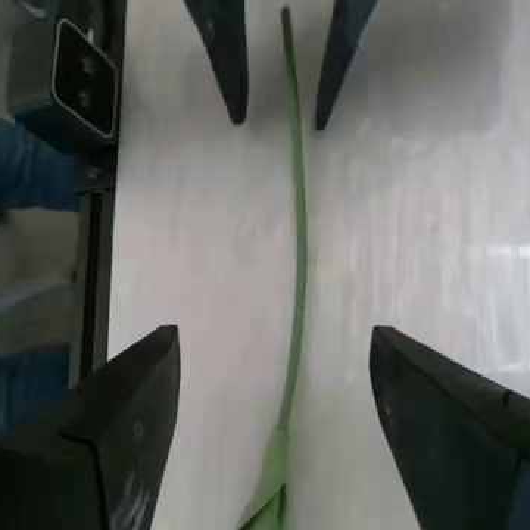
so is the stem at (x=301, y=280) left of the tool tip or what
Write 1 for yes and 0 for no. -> 0
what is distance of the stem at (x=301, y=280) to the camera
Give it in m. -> It's roughly 0.20m from the lens.
